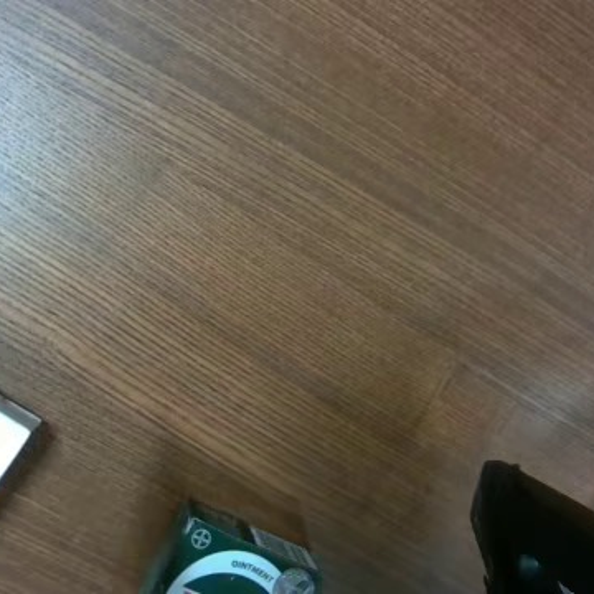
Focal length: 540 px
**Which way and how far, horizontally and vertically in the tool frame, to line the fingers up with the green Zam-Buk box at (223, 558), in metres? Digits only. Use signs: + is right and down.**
(0.002, 0.114)

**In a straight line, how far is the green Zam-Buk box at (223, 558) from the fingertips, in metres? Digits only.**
0.136

